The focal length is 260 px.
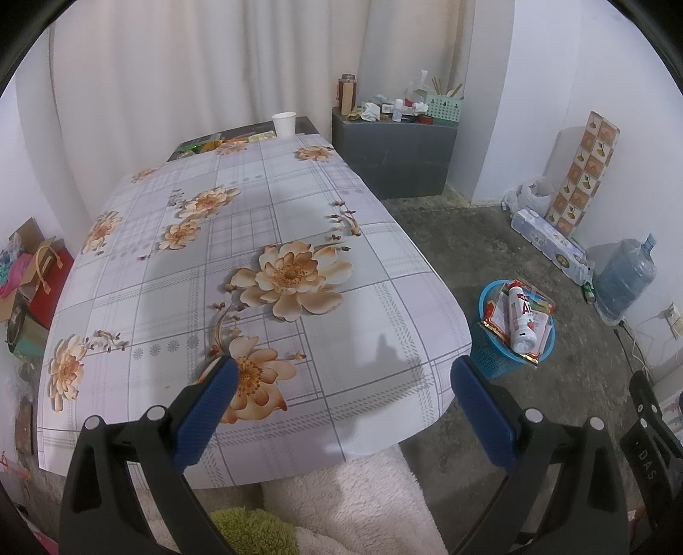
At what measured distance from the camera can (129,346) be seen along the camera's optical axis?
0.222 meters

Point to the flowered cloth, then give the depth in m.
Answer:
(179,299), 0.266 m

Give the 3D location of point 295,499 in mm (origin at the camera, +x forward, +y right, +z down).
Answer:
(164, -38, 177)

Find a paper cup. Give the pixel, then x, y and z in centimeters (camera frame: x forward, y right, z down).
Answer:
(284, 124), at (65.8, -17.0, -48.3)

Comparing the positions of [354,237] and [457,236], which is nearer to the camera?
[354,237]

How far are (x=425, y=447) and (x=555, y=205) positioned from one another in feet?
4.463

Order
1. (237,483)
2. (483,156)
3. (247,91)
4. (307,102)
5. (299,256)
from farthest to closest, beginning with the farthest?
(483,156), (307,102), (247,91), (299,256), (237,483)

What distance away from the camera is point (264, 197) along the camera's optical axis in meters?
0.394

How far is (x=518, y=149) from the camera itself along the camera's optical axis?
3.355 ft

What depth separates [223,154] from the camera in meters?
0.540

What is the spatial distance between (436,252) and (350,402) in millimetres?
910

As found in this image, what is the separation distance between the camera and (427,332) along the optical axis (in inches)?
9.58

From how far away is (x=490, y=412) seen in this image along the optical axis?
6.8cm

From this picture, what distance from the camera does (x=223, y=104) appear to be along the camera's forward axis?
2.597 ft

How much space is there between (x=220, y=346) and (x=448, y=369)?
0.220m

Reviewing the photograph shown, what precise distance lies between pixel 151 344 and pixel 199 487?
158 mm

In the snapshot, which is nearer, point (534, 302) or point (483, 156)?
point (534, 302)

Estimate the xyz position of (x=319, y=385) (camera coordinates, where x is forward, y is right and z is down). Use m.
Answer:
(0.212, -0.019, 0.083)

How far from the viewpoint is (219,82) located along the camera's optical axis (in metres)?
0.711
